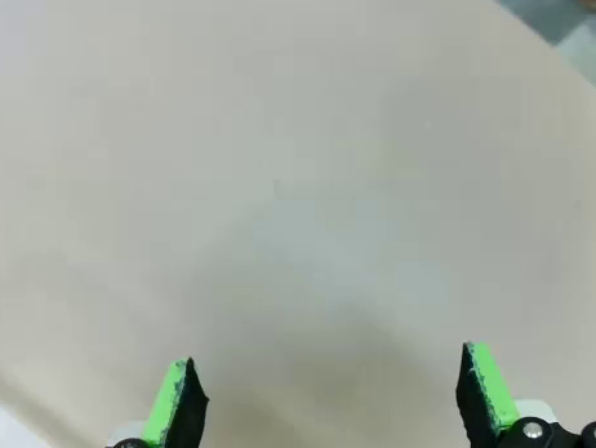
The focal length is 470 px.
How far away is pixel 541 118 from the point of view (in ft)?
0.918

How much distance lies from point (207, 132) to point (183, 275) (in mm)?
80

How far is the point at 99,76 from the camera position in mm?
255

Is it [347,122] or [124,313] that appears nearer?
[124,313]

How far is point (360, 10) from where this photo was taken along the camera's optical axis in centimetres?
27.9

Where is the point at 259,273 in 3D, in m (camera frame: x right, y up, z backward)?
(-0.020, -0.026, -0.246)

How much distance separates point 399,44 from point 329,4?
5.1 cm

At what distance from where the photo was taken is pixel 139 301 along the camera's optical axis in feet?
0.776

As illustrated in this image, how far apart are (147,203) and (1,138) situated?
0.351 ft

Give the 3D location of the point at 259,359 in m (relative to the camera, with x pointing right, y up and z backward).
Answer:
(-0.020, -0.071, -0.238)

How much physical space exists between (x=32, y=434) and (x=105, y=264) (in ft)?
0.357

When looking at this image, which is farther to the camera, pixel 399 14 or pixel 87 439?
pixel 399 14

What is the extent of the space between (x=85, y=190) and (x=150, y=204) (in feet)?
0.129

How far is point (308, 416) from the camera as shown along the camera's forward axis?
23.5cm

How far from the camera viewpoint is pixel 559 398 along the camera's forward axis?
0.251m

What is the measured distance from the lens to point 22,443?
0.706ft

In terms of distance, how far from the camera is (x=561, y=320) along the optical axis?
0.259m

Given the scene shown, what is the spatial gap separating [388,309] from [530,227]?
10.6 cm

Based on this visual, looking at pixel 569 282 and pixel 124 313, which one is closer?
pixel 124 313

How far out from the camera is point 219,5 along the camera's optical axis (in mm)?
270

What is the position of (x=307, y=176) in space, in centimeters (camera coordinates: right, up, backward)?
(0.5, 2.6, -25.7)
